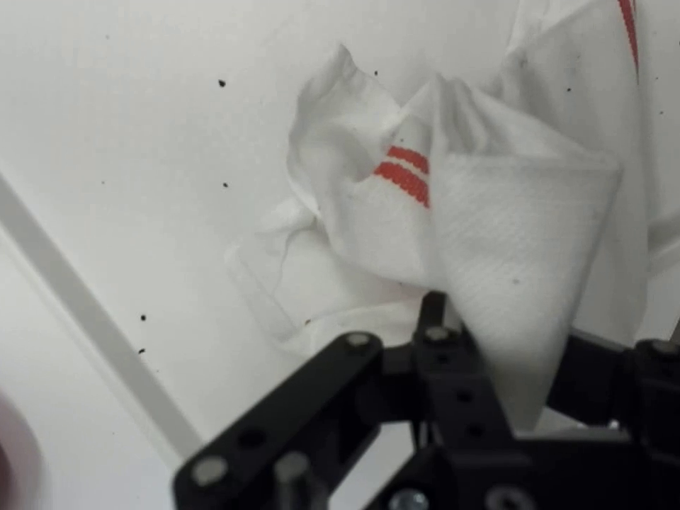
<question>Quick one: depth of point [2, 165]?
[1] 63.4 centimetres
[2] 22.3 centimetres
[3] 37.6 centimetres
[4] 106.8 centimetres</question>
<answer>[3]</answer>
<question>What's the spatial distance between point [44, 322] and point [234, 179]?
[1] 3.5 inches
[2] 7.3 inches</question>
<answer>[2]</answer>
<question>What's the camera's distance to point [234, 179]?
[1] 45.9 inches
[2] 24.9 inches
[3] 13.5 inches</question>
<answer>[3]</answer>
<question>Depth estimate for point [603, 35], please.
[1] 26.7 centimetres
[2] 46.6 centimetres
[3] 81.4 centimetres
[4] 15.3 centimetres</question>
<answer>[1]</answer>
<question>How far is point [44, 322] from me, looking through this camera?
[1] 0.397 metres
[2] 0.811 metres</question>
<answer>[1]</answer>
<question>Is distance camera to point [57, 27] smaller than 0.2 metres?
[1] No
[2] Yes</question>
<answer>[1]</answer>
